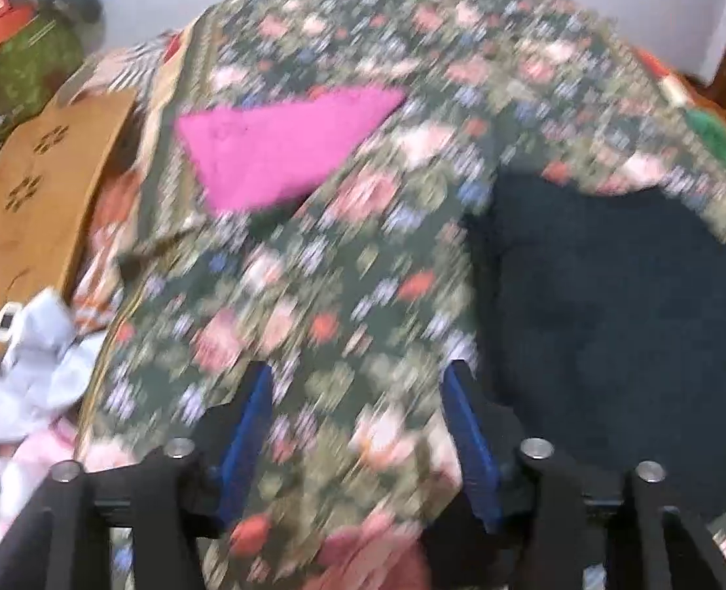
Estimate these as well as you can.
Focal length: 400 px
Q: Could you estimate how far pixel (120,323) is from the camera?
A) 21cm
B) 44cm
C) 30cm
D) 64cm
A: C
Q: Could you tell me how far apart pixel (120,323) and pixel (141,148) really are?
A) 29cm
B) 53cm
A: A
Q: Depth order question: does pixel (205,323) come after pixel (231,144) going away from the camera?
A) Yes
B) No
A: B
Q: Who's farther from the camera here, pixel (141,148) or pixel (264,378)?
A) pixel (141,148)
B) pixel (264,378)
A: A
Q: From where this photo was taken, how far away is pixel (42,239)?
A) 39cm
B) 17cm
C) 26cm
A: A
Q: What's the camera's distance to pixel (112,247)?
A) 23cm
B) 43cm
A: B
